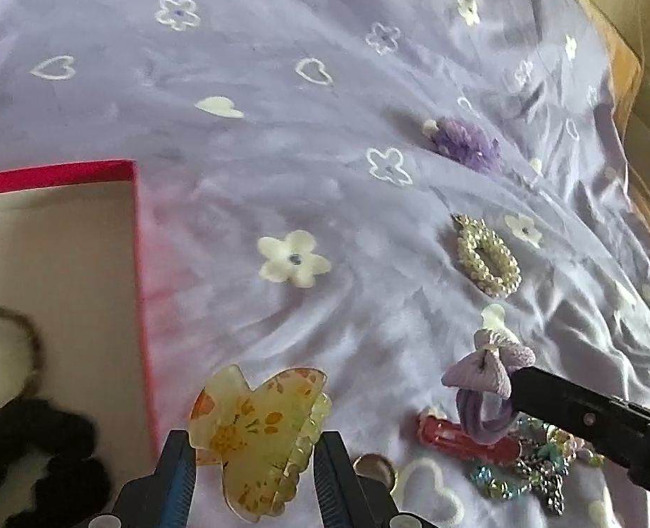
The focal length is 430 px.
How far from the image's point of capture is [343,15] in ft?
1.481

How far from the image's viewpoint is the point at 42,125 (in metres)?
0.251

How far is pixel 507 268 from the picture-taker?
0.312 metres

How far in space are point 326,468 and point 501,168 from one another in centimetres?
45.6

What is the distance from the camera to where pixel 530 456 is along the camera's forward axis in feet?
0.691

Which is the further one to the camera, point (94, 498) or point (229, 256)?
point (229, 256)

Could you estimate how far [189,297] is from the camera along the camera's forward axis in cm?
21.1

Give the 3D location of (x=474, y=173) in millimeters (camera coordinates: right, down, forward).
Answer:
(148, -91, 406)

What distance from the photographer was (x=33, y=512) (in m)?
0.105

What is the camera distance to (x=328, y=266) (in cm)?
25.4

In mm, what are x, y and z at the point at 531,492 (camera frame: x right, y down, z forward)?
(120, 118, 198)

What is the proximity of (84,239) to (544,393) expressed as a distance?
0.230m

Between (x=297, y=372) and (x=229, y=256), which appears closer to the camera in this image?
(x=297, y=372)

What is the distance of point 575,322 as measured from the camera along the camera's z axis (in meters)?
0.314

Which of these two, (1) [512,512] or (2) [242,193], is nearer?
(1) [512,512]

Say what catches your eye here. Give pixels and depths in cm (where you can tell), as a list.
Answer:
- ring (376, 468)
- black scrunchie (5, 476): 11.4 cm
- red box (130, 266)
- red hair clip (457, 437)

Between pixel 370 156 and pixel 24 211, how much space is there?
0.256m

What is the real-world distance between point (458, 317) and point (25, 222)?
266 mm
